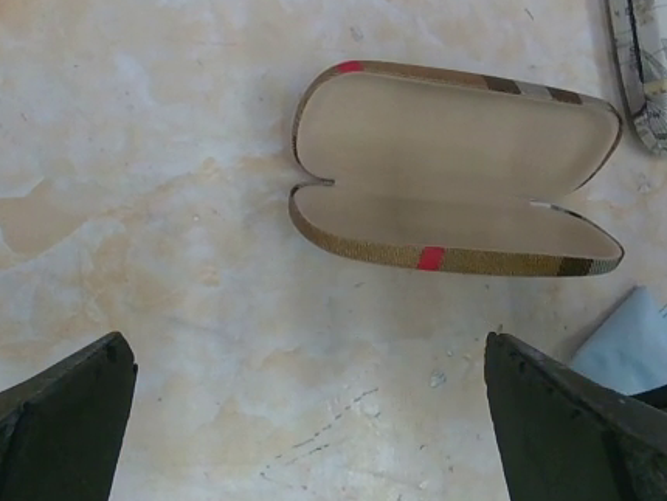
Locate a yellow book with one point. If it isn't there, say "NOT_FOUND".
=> NOT_FOUND
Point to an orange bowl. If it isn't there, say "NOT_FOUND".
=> NOT_FOUND
